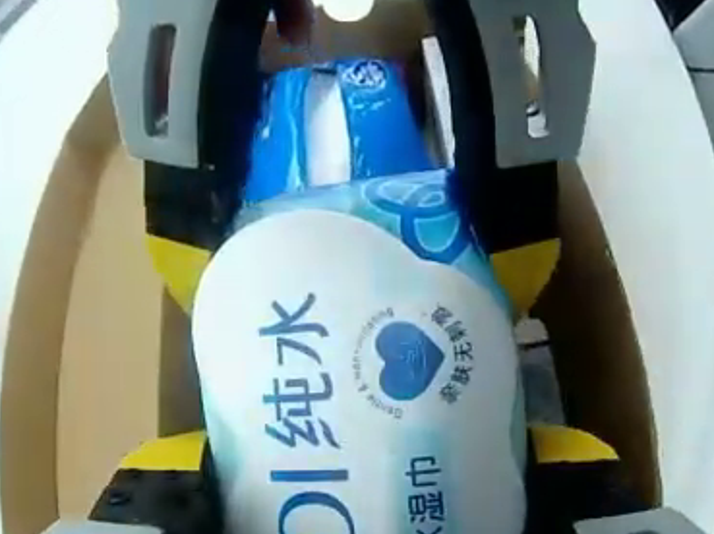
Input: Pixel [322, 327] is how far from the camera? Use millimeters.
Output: Around 89 millimeters.
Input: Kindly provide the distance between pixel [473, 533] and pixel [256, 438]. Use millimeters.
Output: Looks like 53 millimeters.
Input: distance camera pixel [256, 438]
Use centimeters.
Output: About 8.5 centimeters.
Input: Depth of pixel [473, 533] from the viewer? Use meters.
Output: Roughly 0.073 meters from the viewpoint.
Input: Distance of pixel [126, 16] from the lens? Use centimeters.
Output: Depth: 6.6 centimeters.
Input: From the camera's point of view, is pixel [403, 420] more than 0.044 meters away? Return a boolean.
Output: True
